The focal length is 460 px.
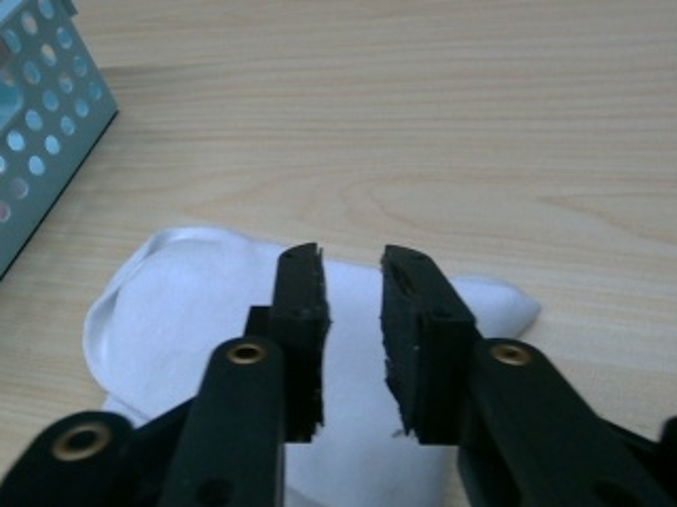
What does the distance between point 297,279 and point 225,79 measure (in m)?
0.231

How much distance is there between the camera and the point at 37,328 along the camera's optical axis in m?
0.186

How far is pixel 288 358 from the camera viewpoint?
7.5cm

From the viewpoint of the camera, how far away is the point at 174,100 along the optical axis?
274 millimetres

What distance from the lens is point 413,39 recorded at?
27.6 centimetres

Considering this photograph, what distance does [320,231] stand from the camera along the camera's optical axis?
0.198 m

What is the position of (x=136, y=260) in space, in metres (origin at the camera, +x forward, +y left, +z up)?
(0.194, 0.088, -0.003)

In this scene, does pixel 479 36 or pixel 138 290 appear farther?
pixel 479 36

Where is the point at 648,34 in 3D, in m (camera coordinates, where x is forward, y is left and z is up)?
(0.248, -0.161, 0.114)

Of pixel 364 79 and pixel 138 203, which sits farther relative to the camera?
pixel 364 79

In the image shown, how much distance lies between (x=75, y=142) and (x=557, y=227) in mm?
240

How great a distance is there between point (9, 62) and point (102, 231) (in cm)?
8.1

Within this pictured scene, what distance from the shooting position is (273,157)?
230mm

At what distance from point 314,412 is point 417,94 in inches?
8.12

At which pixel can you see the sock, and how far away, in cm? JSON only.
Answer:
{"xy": [178, 305], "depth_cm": 17.4}

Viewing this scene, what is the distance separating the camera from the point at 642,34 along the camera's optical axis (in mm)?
249

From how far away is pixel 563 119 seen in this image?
21.9 centimetres

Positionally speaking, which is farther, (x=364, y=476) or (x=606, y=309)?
(x=606, y=309)
